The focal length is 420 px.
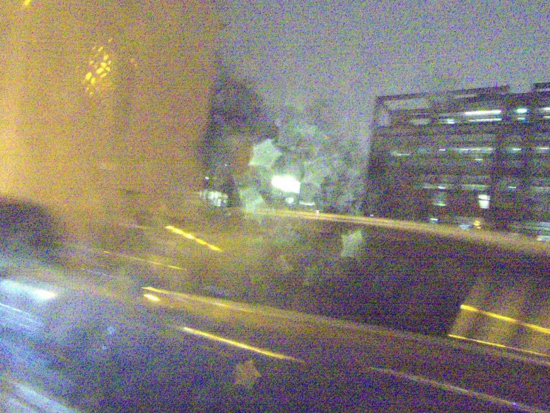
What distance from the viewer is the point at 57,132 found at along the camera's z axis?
59.7 feet

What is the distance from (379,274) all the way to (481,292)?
1.23ft

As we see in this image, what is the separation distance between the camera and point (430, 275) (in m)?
1.78

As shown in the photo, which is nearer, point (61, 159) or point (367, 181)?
point (61, 159)

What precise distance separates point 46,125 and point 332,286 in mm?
19141

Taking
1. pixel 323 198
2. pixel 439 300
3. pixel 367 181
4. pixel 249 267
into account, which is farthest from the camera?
pixel 323 198

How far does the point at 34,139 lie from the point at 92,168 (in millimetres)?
3148

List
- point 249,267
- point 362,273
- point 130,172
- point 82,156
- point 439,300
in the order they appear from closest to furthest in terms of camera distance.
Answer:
1. point 439,300
2. point 362,273
3. point 249,267
4. point 82,156
5. point 130,172

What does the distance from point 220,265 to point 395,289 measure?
842 mm

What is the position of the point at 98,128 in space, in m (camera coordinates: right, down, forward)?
(-8.61, -3.65, 20.02)

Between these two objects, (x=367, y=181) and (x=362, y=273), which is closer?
(x=362, y=273)

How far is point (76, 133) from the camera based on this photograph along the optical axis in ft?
62.3

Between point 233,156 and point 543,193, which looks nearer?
point 233,156

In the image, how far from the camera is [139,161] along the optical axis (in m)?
22.5

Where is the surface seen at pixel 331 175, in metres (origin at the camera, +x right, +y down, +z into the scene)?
(5.44, -2.90, 42.20)

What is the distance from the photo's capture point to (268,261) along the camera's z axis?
6.60ft

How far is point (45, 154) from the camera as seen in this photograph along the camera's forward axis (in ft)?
58.1

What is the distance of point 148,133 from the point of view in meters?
23.0

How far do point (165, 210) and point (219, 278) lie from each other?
23.3 m

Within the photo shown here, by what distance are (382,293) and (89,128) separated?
20452 mm

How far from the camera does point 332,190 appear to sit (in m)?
41.6

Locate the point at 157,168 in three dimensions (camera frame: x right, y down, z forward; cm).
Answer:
(-672, -208, 2377)

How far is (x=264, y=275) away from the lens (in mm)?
2009
